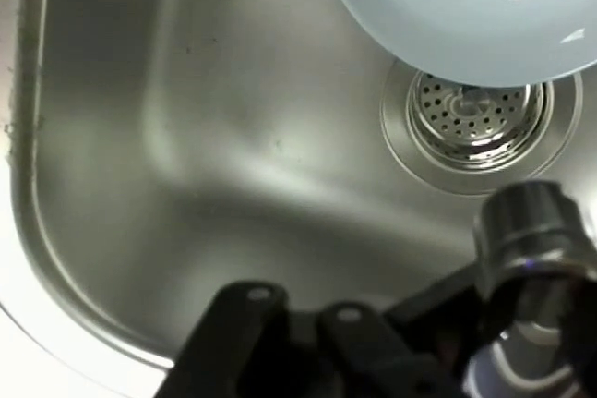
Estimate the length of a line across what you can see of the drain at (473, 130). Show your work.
Real size ≈ 11.8 cm
Opposite edges: (383, 124), (569, 138)
Size in pixels = √((569 − 383)² + (138 − 124)²) = 187 px
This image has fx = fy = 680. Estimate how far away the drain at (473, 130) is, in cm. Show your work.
Depth = focal length × real size ÷ size in pixels = 680 × 11.8 ÷ 187 = 42.9 cm
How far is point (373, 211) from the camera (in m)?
0.446
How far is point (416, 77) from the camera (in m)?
0.415
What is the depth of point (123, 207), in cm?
34.7
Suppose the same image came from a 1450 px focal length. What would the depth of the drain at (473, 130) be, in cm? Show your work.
Depth = focal length × real size ÷ size in pixels = 1450 × 11.8 ÷ 187 = 91.5 cm
